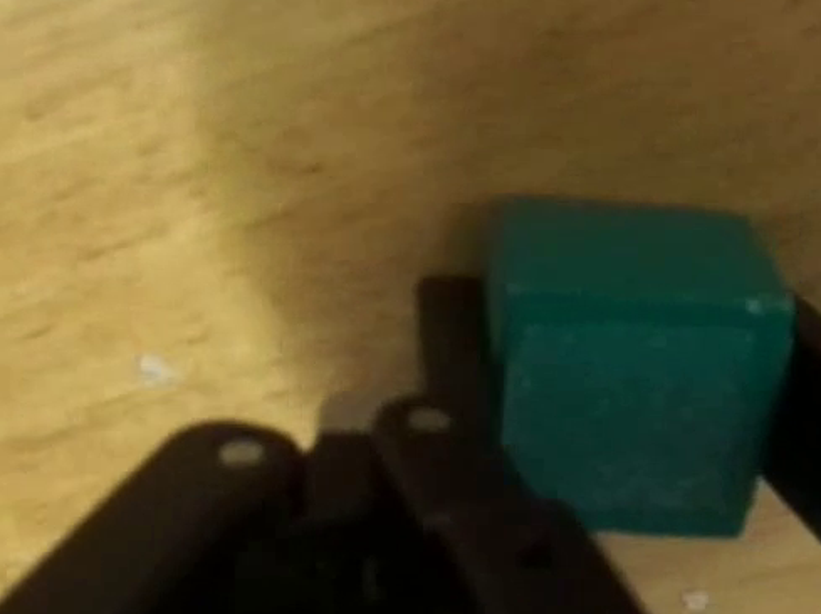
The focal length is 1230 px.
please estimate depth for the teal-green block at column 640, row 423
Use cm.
14.0 cm

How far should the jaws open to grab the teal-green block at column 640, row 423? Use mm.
33 mm

